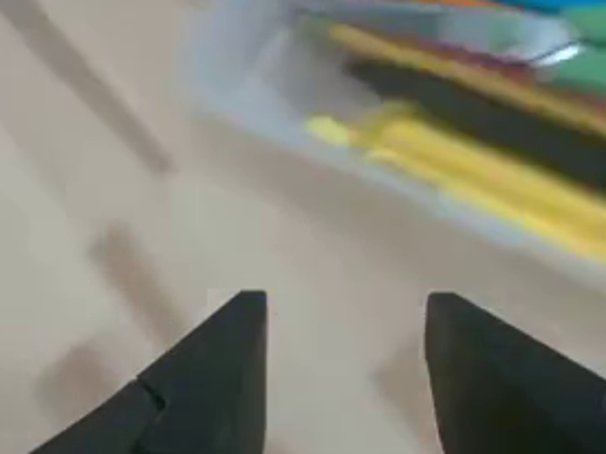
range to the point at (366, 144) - 0.238 meters
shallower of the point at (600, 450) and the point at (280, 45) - the point at (600, 450)
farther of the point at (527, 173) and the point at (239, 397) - the point at (527, 173)
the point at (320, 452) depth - 0.218 meters
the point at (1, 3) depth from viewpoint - 0.301 meters
